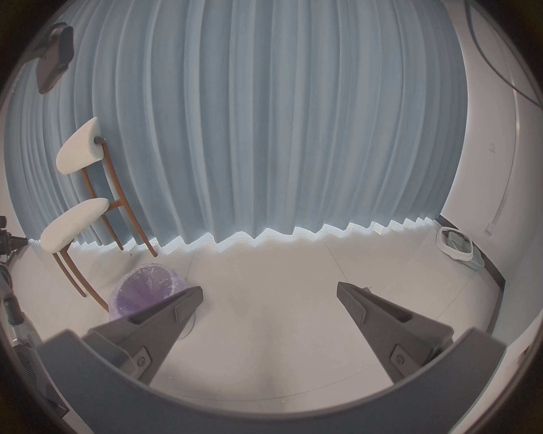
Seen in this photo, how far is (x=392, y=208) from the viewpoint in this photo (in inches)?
31.09

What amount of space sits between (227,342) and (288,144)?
0.81 meters

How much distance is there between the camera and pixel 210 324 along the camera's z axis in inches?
18.48

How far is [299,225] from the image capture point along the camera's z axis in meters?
0.86

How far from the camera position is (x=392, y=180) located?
2.241ft

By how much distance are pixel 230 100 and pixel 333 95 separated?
41.0cm

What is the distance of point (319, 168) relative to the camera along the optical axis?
649 millimetres

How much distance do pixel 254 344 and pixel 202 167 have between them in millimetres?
725

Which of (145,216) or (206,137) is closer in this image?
(206,137)

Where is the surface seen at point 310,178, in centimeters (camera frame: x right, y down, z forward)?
(19.1, -18.8, 68.0)

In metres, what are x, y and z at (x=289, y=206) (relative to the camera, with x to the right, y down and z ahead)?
(0.095, -0.057, 0.770)

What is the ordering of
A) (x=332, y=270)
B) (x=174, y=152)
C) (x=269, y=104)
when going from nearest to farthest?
(x=269, y=104)
(x=174, y=152)
(x=332, y=270)

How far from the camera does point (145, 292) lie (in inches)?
14.33

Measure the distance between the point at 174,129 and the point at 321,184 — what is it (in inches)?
28.88

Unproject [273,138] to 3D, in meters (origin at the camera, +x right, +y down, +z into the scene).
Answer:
(0.009, -0.326, 0.566)

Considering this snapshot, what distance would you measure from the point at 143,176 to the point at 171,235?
0.39 m

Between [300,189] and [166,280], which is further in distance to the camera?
[300,189]

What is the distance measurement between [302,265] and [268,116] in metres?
0.69

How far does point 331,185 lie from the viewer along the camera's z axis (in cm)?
70.2

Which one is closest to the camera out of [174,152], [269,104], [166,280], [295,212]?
[166,280]

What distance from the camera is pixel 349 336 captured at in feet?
1.29

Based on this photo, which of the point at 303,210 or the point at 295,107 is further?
the point at 303,210

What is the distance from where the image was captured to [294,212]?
2.597 ft
